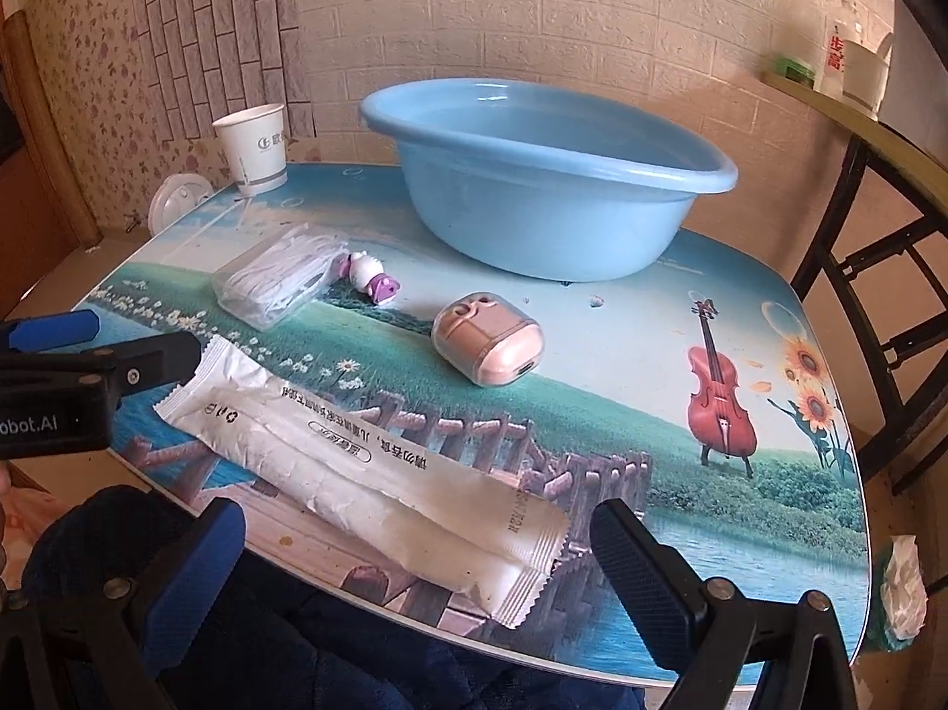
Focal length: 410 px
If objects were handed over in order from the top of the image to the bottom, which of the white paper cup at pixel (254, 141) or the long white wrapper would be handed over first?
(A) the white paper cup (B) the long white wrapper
(A)
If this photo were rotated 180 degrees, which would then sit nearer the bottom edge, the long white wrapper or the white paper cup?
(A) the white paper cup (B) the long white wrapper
(A)
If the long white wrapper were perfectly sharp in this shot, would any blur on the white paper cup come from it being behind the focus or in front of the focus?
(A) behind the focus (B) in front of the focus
(A)
